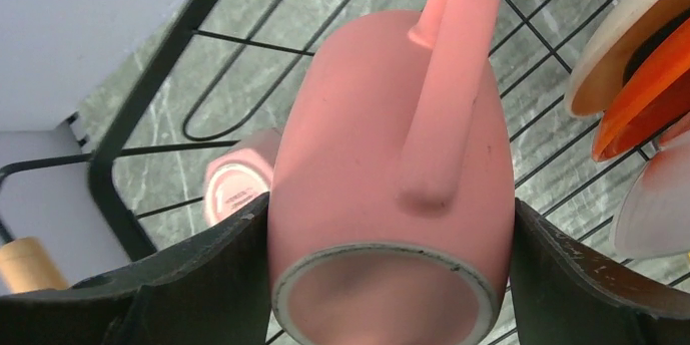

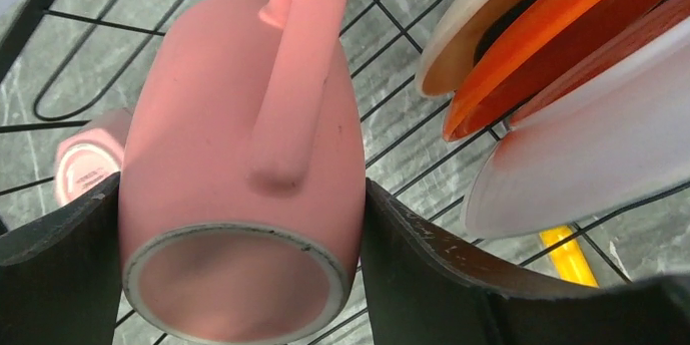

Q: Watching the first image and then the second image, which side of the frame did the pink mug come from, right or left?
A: Right.
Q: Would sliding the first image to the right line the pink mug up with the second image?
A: No.
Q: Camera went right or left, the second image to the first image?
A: Left.
